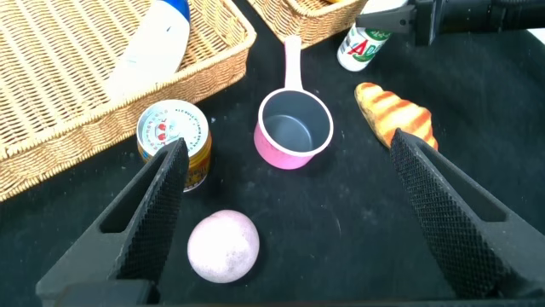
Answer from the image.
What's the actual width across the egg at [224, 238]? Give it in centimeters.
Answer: 6.7cm
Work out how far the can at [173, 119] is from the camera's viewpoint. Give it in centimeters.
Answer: 24.5cm
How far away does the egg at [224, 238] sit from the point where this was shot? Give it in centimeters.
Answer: 25.0cm
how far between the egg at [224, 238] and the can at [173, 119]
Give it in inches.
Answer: 4.6in
